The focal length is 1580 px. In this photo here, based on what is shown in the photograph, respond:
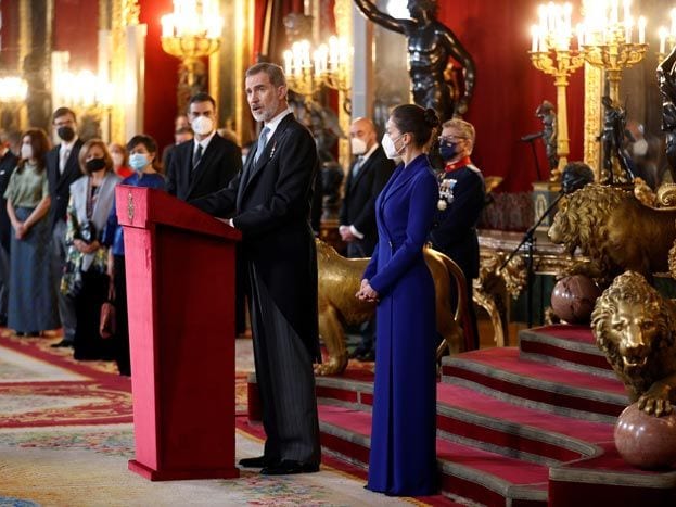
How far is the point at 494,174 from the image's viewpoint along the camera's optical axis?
1262cm

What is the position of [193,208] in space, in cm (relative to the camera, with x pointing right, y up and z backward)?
(-55, 17, -604)

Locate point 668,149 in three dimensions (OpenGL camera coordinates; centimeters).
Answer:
(181, 57, -863)

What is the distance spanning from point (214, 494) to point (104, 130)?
13.0 meters

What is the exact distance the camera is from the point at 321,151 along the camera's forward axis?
13.4 meters

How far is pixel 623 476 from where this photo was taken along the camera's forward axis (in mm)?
5125

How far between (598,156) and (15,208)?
460 cm

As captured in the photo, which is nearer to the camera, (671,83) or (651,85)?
(671,83)

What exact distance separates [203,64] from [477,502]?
11.7 metres

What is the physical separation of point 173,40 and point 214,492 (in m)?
10.6

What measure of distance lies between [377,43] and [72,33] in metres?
8.15

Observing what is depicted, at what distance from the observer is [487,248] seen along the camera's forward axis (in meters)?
10.9

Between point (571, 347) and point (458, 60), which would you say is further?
point (458, 60)

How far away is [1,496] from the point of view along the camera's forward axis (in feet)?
19.6

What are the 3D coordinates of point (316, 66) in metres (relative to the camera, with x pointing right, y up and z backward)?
(-0.19, 1.65, -14.03)

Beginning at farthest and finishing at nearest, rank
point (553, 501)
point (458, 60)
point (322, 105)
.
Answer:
point (322, 105), point (458, 60), point (553, 501)

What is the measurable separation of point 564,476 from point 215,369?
1.60 meters

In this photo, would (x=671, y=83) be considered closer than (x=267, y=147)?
No

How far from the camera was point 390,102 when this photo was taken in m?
12.9

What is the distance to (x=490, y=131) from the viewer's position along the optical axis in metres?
12.6

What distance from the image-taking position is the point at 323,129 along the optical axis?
13649mm

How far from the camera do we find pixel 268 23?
1666cm

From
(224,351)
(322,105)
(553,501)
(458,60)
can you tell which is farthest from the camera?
(322,105)
